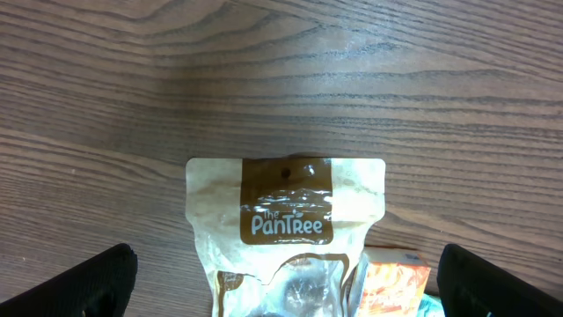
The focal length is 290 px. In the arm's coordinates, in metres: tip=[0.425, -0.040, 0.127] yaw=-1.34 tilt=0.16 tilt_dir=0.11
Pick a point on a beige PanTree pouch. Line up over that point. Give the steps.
Beige PanTree pouch: pixel (282, 212)
Spot straight below the gripper: (278, 153)
Error right in the picture ≈ 0.003 m
Error up in the picture ≈ -0.040 m
Picture right, in the arm's axes = (cos(yaw), sin(yaw)) = (cos(-1.34), sin(-1.34)) = (0.229, -0.973)
Picture up, in the arm's axes = (-sin(yaw), cos(yaw)) = (0.973, 0.229)
Move = error right * picture right + error up * picture up = 0.003 * (0.229, -0.973) + (-0.040) * (0.973, 0.229) = (-0.038, -0.012) m
New position = tip + move = (0.425, -0.040) + (-0.038, -0.012) = (0.387, -0.052) m
Distance to move = sqrt((-0.038)^2 + (-0.012)^2) = 0.040 m
Lined up before the move (within 0.02 m)? 0.040 >= 0.02, so no
